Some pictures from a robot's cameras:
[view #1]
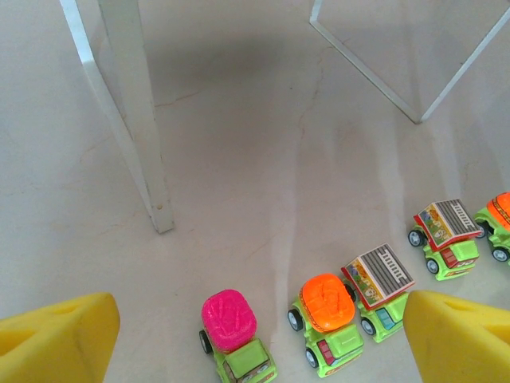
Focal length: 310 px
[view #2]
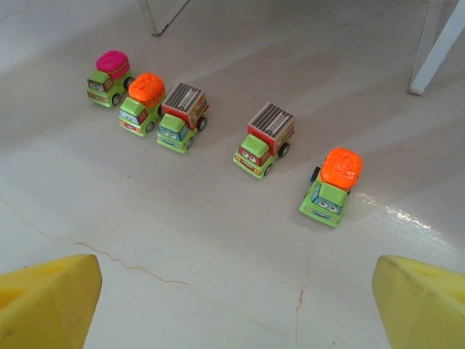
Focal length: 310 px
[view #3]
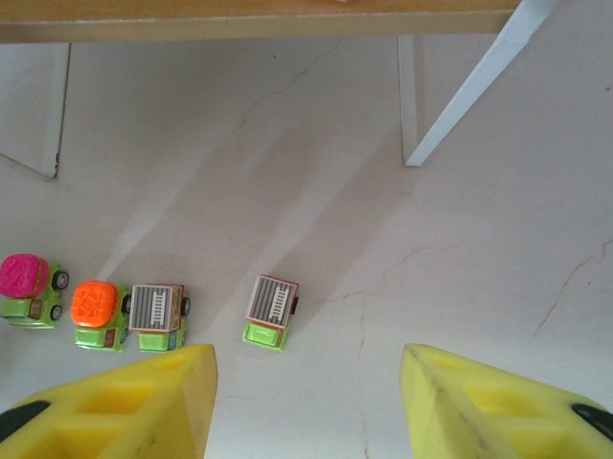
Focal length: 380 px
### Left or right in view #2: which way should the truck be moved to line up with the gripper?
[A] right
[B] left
B

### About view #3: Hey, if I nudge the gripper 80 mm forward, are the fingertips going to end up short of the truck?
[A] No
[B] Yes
B

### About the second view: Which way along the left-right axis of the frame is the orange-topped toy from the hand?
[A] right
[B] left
A

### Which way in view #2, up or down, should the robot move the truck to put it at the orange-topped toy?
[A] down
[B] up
A

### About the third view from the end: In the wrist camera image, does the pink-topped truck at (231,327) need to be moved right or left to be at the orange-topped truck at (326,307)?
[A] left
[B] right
B

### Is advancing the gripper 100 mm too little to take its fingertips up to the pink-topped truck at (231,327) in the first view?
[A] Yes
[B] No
B

